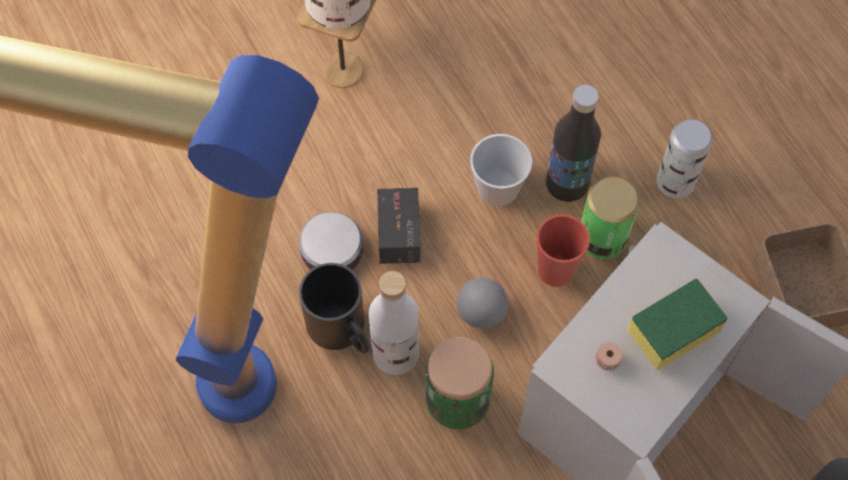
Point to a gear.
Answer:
(611,352)

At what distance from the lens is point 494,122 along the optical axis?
188.1 centimetres

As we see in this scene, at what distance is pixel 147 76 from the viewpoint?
1044mm

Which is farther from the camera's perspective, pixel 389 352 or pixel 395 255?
pixel 395 255

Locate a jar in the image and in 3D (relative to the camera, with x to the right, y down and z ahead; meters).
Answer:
(459, 383), at (0.042, 0.170, 1.583)

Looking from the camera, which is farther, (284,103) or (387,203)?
(387,203)

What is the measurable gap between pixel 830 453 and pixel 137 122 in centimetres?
103.8

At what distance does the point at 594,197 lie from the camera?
169.4 centimetres

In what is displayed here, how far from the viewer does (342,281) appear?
67.56 inches

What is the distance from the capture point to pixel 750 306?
1.509 meters

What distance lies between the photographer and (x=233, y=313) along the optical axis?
1377mm

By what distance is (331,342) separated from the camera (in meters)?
1.711

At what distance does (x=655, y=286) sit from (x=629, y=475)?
21.5 cm

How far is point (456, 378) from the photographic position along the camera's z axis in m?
1.586

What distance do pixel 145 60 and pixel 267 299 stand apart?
420mm

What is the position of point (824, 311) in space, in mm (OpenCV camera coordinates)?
(527, 94, 1757)

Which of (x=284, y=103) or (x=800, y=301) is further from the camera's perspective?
(x=800, y=301)

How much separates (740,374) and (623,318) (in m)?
0.274

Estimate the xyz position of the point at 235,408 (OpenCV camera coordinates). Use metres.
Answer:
(-0.235, 0.210, 1.666)
